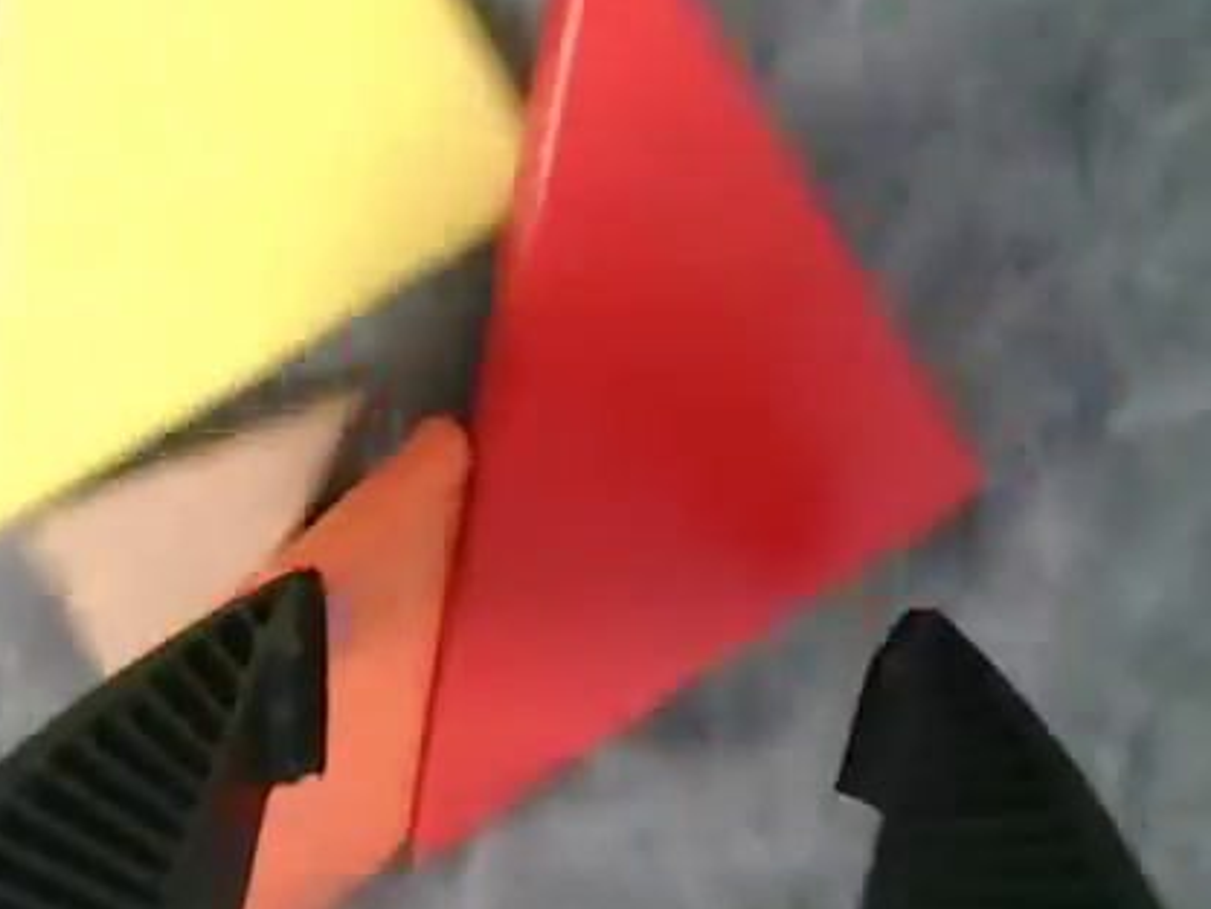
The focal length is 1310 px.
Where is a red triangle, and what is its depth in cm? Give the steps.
Position in the image: (689, 413)
Endpoints: (485, 349), (950, 419)
Size in the image = √((950 − 485)² + (419 − 349)²) = 470 px
Actual size ≈ 4.5 cm
Distance from the camera = focal length × actual size / size in the image = 1310 × 4.5 / 470 = 12.5 cm
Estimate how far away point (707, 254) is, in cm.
11.4
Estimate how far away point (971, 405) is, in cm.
12.9
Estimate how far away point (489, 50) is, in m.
0.12
